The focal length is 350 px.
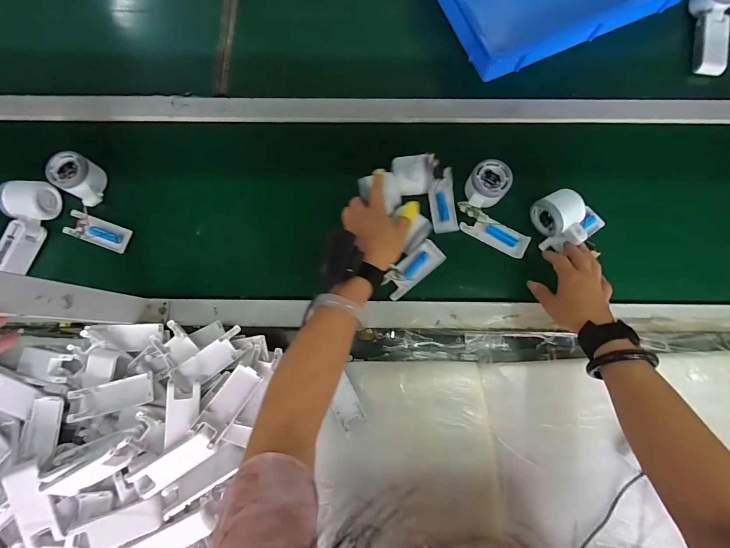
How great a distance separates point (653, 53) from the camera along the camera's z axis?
623 mm

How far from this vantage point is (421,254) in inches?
20.85

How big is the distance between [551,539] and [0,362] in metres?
0.784

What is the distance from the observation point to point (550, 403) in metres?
0.496

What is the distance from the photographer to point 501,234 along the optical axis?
539 mm

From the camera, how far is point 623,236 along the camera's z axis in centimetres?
85.6

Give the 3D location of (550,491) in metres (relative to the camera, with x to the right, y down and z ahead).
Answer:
(0.249, 0.290, 0.467)

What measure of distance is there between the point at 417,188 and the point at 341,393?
0.314 metres

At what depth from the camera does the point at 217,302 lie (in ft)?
1.734

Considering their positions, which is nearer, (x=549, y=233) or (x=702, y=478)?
(x=702, y=478)

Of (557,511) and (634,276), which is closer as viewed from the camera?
(557,511)

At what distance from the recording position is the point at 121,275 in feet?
2.011

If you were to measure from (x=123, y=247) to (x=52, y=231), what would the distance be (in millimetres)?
123

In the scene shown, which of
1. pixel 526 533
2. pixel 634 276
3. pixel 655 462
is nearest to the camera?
pixel 655 462

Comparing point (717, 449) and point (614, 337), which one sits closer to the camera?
point (717, 449)

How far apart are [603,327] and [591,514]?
265mm

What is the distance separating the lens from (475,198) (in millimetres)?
527

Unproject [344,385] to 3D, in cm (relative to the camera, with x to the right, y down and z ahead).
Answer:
(-2.8, 15.8, 49.4)

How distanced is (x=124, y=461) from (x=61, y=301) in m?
0.208

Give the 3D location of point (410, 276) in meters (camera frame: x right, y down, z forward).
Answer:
(0.070, 0.003, 0.528)

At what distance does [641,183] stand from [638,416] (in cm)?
67.0

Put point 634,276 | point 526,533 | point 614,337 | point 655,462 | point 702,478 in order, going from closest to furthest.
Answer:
point 702,478, point 655,462, point 614,337, point 526,533, point 634,276

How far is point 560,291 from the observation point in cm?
45.9
